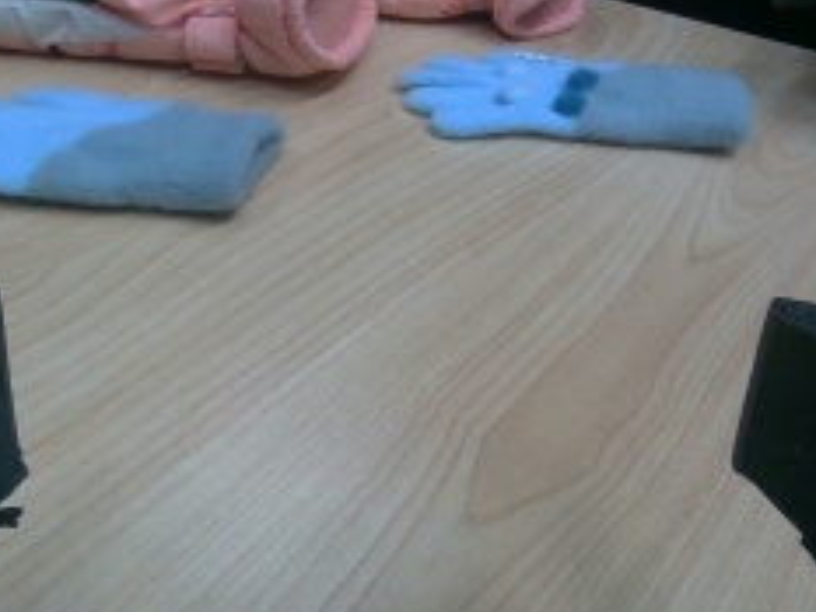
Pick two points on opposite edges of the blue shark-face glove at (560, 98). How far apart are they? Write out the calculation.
True size ≈ 13.1 cm
Opposite edges: (403, 92), (750, 107)
Size in pixels = √((750 − 403)² + (107 − 92)²) = 347 px
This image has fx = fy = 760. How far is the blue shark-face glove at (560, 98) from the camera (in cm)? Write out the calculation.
Depth = focal length × true size ÷ size in pixels = 760 × 13.1 ÷ 347 = 28.7 cm
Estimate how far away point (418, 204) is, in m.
0.248
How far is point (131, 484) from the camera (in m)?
0.155
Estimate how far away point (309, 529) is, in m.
0.148
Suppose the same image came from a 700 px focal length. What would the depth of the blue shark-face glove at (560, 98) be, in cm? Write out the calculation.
Depth = focal length × true size ÷ size in pixels = 700 × 13.1 ÷ 347 = 26.4 cm
